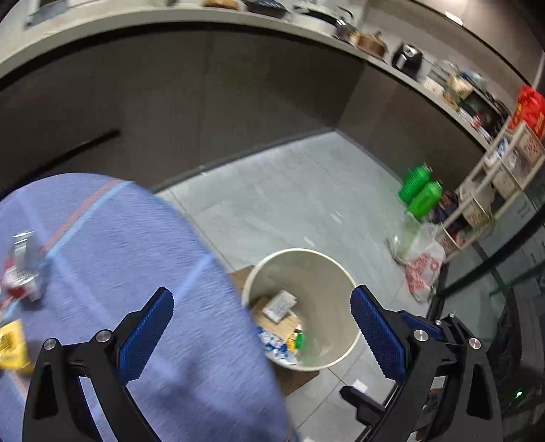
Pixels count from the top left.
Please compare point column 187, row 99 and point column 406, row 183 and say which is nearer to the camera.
point column 187, row 99

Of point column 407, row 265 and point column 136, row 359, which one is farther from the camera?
point column 407, row 265

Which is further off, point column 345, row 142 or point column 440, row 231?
point column 345, row 142

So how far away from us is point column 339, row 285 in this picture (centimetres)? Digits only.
37.1

